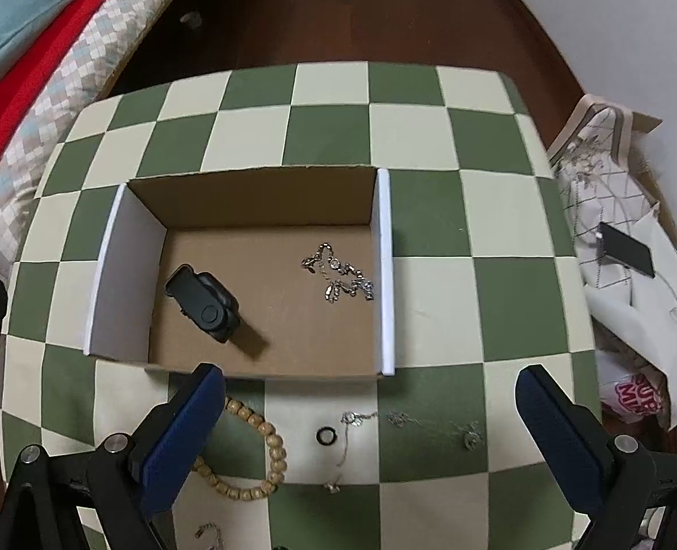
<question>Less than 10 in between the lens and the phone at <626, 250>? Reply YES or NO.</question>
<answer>NO.</answer>
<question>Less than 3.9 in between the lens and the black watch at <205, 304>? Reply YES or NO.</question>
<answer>NO.</answer>
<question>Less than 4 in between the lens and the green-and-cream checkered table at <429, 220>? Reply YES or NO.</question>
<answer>NO.</answer>
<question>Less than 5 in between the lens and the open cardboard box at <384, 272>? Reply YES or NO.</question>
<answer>NO.</answer>
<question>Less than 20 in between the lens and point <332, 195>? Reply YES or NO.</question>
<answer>YES.</answer>
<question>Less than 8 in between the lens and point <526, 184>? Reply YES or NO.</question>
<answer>NO.</answer>
